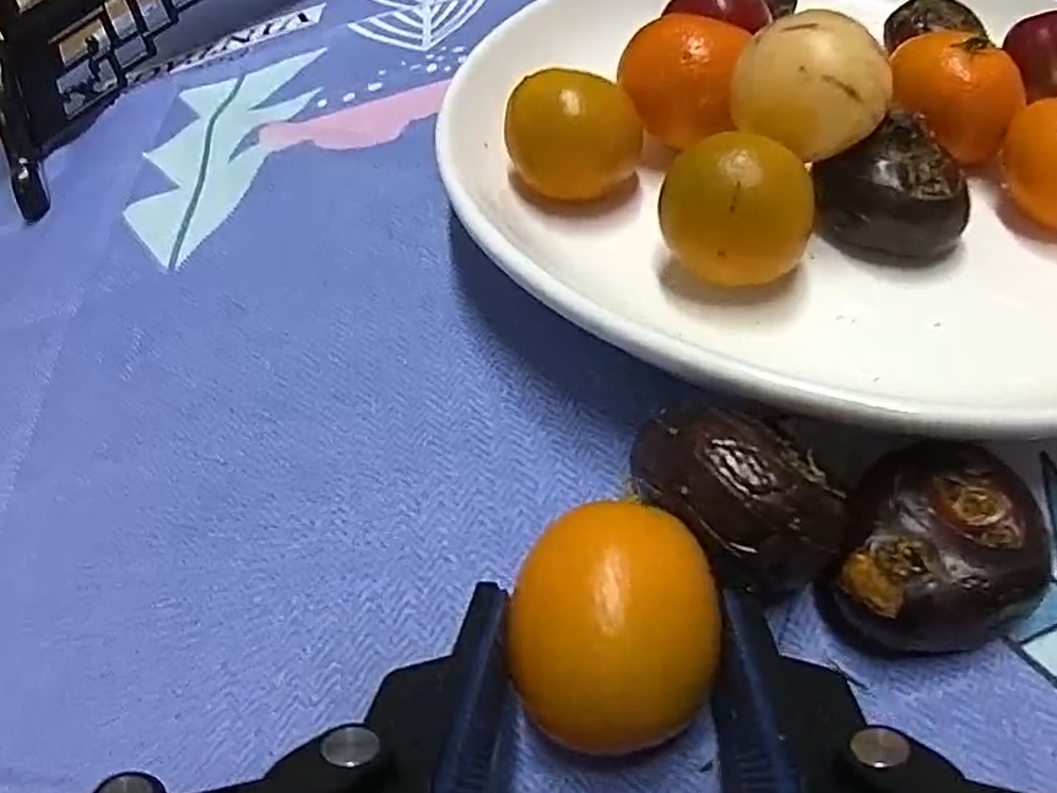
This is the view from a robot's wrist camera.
What gripper opening do I need for the orange fruit located at [611, 618]?
=> 0.033 meters.
Hey, which is nearer the camera, the orange fruit located at [611, 618] or the white plate?
=> The orange fruit.
Say how far the orange fruit located at [611, 618] is from the white plate located at [1020, 336].
=> 0.126 meters.
